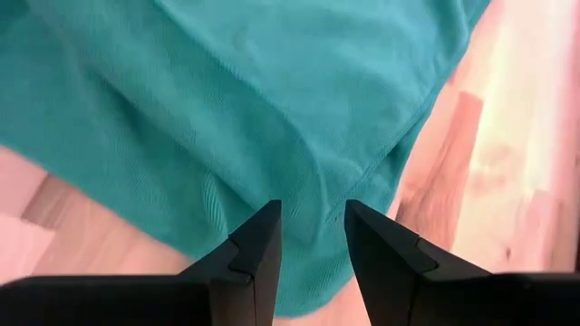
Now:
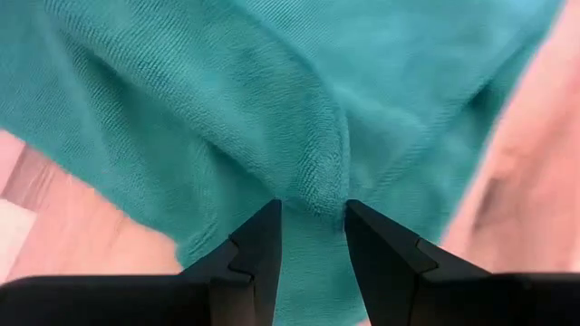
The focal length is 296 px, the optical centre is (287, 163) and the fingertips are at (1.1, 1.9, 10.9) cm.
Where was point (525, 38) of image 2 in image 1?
[417, 114]
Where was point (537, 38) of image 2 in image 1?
[425, 114]
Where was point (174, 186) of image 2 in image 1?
[183, 205]
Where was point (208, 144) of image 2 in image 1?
[215, 176]
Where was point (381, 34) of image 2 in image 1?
[330, 107]
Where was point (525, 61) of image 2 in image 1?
[417, 128]
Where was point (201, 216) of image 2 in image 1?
[208, 232]
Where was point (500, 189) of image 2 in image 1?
[406, 210]
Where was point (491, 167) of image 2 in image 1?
[401, 195]
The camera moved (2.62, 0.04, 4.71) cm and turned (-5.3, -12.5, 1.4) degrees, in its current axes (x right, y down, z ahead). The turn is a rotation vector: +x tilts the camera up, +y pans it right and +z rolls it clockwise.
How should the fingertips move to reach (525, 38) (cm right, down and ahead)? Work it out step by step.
Same point in image 1: (417, 114)
Lens distortion: small
Without the rotation = (417, 114) rotated by (5.3, 12.5, -1.4) degrees = (506, 72)
Shift in y = 72 − 38 = 34 px
Pixels from centre = 72 − 163 = -91 px
Depth = (focal length × move down − pixels from centre × move ahead) / shift = (296 × 0.04 − (-91) × 4.71) / 34 = (11.84 − (-428.61)) / 34 = 440.45 / 34 = 13.0 cm
Right of the camera ≈ 10.6 cm
Down from the camera ≈ -5.6 cm
Offset = (right, down, depth) − fingertips = (10.6, -5.6, 13.0) − (1.1, 1.9, 10.9) = (9.5, -7.5, 2.1) cm
Between the fingers? no
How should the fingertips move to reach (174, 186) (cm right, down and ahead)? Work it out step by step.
Same point in image 1: (183, 205)
Lens distortion: small
Without the rotation = (183, 205) rotated by (5.3, 12.5, -1.4) degrees = (253, 177)
Shift in x = 253 − 174 = 79 px
Pixels from centre = 253 − 287 = -34 px
Depth = (focal length × move right − pixels from centre × move ahead) / shift = (296 × 2.62 − (-34) × 4.71) / 79 = (775.52 − (-160.14)) / 79 = 935.66 / 79 = 11.8 cm
Right of the camera = (x − centre x) × depth / focal length = (174 − 287) × 11.8 / 296 = -4.5 cm
Down from the camera = (y − centre y) × depth / focal length = (186 − 163) × 11.8 / 296 = 0.9 cm
Offset = (right, down, depth) − fingertips = (-4.5, 0.9, 11.8) − (1.1, 1.9, 10.9) = (-5.6, -1.0, 0.9) cm
Between the fingers? no
